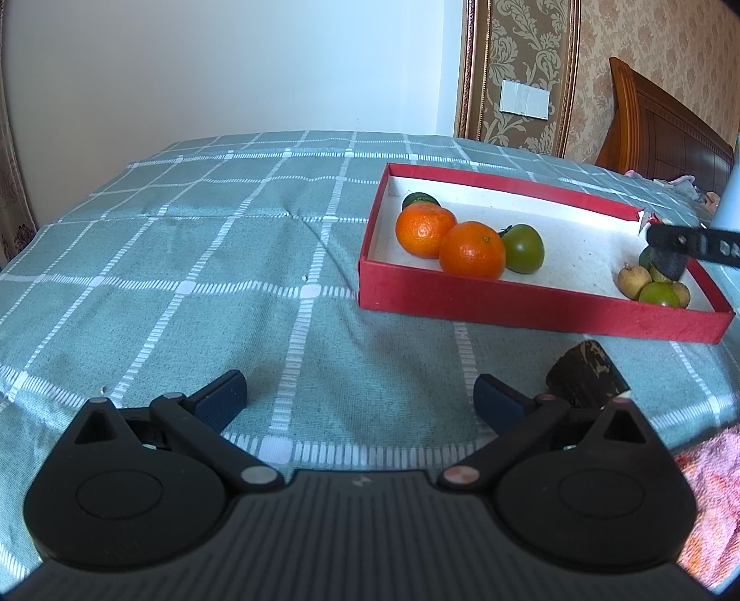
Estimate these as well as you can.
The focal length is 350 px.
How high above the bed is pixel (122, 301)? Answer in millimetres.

0 mm.

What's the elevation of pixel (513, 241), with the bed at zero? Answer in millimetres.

27 mm.

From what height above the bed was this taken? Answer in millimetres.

130 mm.

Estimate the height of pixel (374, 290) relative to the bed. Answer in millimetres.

17 mm.

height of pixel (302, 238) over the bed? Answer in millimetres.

0 mm.

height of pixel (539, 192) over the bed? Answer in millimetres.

26 mm.

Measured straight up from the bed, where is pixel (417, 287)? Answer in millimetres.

23 mm.

